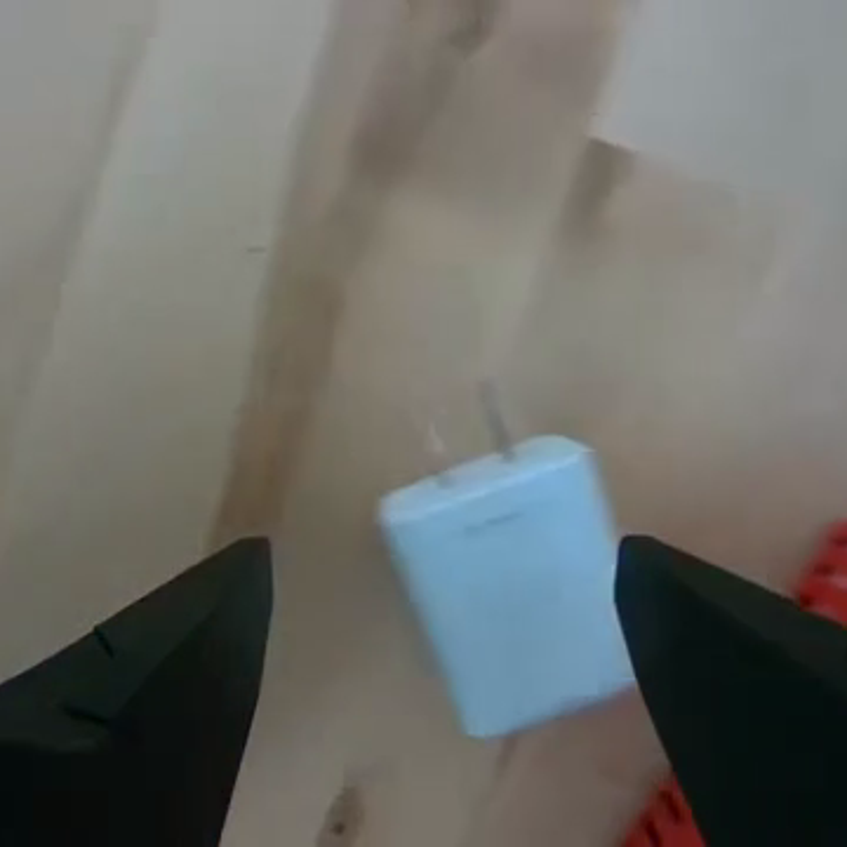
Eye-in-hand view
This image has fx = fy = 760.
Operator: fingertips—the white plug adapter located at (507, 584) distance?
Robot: Approx. 0.025m.
